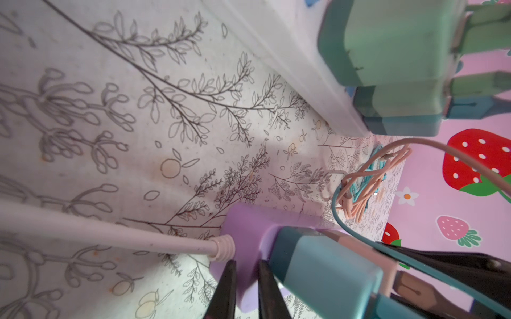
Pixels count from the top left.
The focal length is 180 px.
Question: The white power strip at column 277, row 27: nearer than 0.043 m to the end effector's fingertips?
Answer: No

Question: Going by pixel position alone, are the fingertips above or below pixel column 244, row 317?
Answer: Above

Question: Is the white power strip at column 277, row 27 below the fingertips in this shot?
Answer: No

